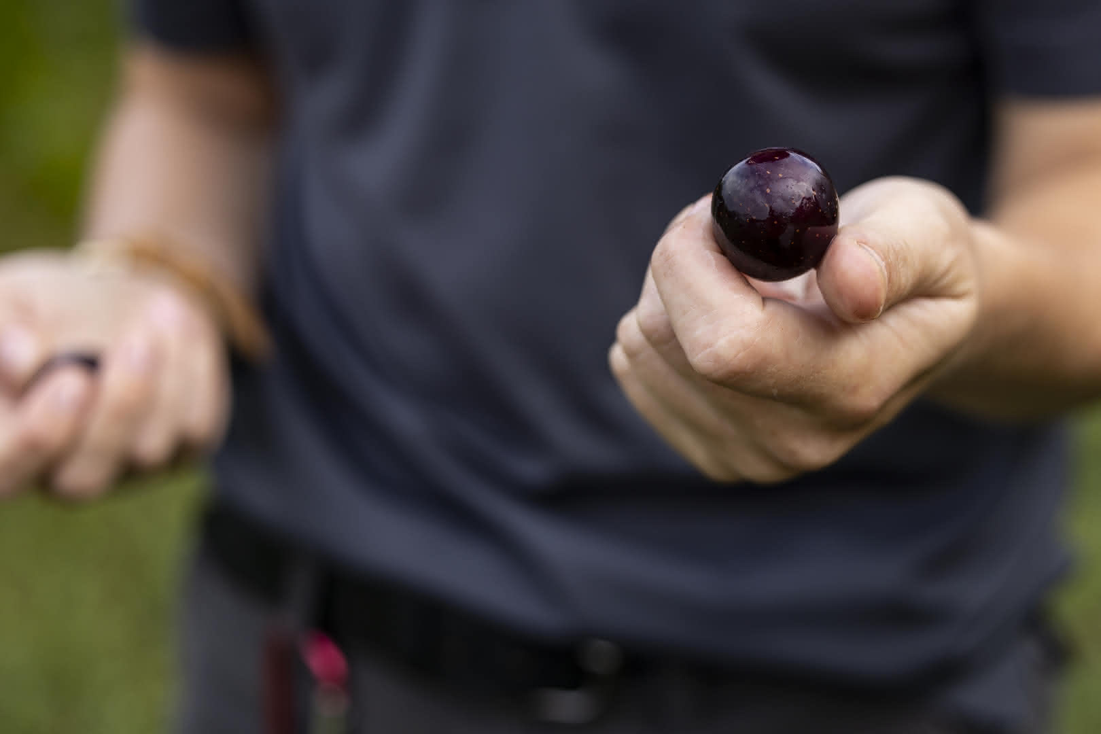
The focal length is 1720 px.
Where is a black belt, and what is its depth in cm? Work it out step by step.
Pixel: (427, 629)
Opposite edges: (202, 540), (609, 698)
Span in the image = √((609 − 202)² + (698 − 540)²) = 437 px
Actual span ≈ 16.8 cm
Distance from the camera = focal length × actual span / span in the image = 1720 × 16.8 / 437 = 66.1 cm
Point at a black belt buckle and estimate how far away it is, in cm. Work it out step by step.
Pixel: (585, 694)
Opposite edges: (543, 722), (621, 648)
Span in the image = √((621 − 543)² + (722 − 648)²) = 108 px
Actual span ≈ 4.0 cm
Distance from the camera = focal length × actual span / span in the image = 1720 × 4.0 / 108 = 63.7 cm
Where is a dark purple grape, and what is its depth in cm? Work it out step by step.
Pixel: (775, 213)
Opposite edges: (756, 277), (794, 150)
Span in the image = √((794 − 756)² + (277 − 150)²) = 133 px
Actual span ≈ 3.8 cm
Distance from the camera = focal length × actual span / span in the image = 1720 × 3.8 / 133 = 49.1 cm
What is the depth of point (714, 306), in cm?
46.9
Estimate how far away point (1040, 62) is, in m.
0.572
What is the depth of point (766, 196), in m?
0.493
